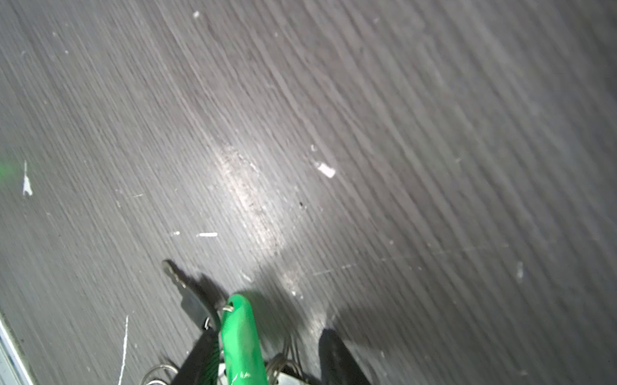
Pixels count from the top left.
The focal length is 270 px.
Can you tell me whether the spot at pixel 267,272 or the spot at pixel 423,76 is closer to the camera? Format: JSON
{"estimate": "spot at pixel 423,76"}

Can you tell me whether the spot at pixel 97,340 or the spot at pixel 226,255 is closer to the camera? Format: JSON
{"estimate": "spot at pixel 226,255"}

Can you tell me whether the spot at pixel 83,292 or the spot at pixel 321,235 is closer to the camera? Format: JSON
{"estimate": "spot at pixel 321,235"}

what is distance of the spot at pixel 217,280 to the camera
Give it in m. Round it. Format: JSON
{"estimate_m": 0.11}

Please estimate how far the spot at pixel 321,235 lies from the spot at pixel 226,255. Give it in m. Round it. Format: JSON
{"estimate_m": 0.04}

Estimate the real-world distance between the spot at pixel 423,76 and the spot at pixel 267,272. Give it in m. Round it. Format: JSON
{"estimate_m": 0.08}

